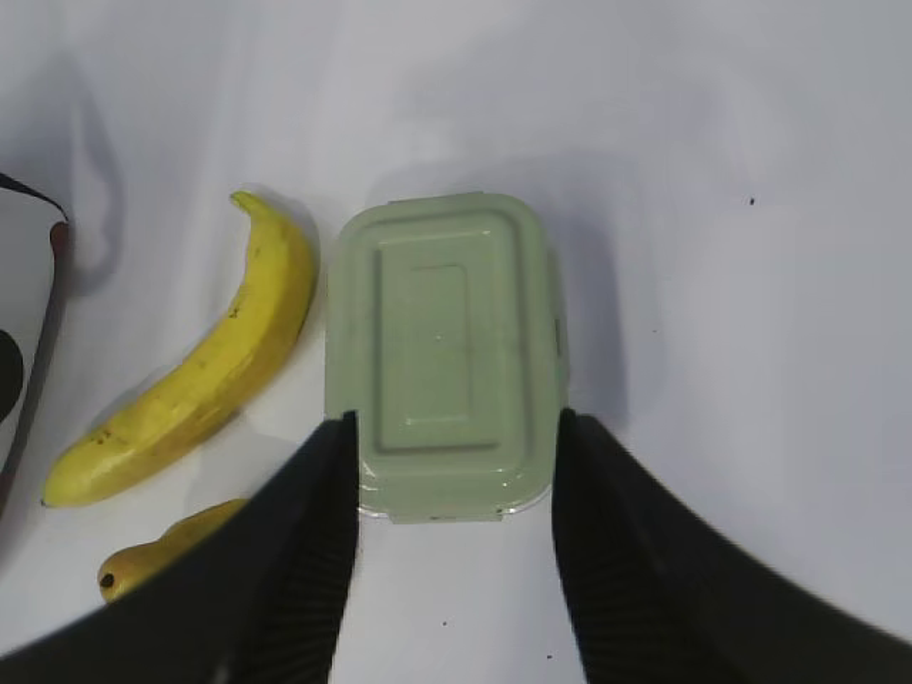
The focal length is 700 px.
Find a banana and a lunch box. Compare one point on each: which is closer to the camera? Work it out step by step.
Banana: at (200, 385), depth ≈ 34.6 cm
Lunch box: at (439, 351), depth ≈ 30.4 cm
Compare the depths: 30.4 < 34.6
Closer: lunch box
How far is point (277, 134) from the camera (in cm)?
42.8
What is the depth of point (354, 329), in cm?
31.3
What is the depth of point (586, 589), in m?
0.101
